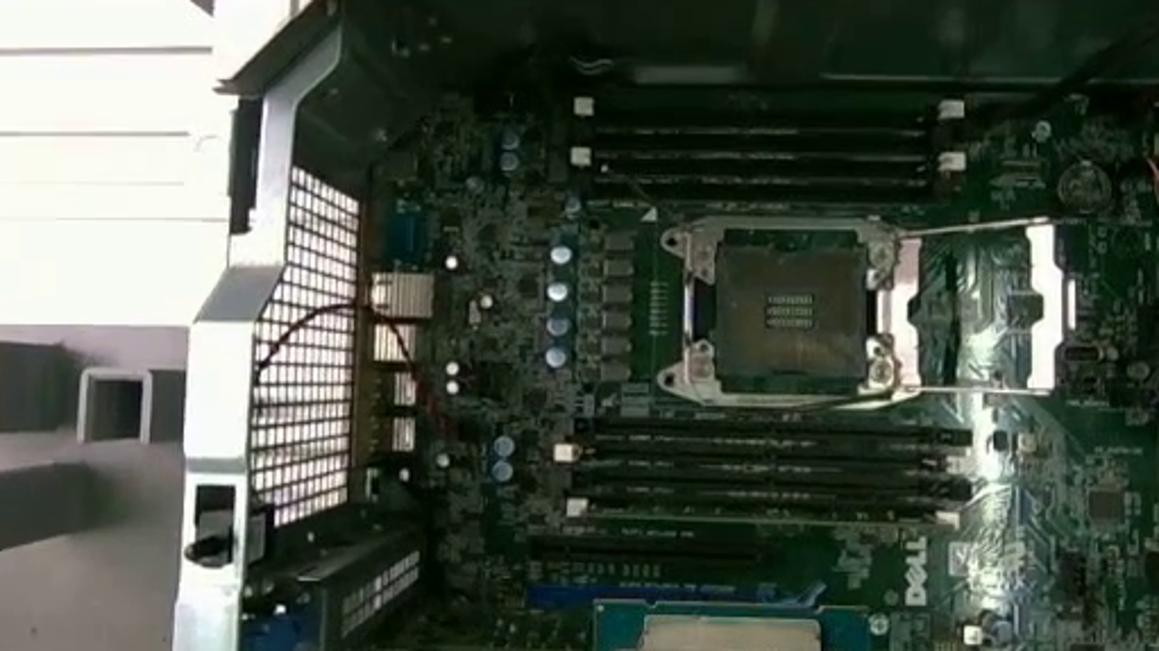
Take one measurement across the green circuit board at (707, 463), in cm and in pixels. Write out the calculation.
True size ≈ 28.7 cm
Edges: (420, 460), (1157, 470)
Size in the image = √((1157 − 420)² + (470 − 460)²) = 737 px
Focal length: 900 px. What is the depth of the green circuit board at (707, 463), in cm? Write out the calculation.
Depth = focal length × true size ÷ size in the image = 900 × 28.7 ÷ 737 = 35.0 cm
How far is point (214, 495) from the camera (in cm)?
21.6
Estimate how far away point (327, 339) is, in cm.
30.5
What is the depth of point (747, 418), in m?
0.353
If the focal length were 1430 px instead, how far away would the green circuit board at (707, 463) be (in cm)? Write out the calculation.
Depth = focal length × true size ÷ size in the image = 1430 × 28.7 ÷ 737 = 55.7 cm
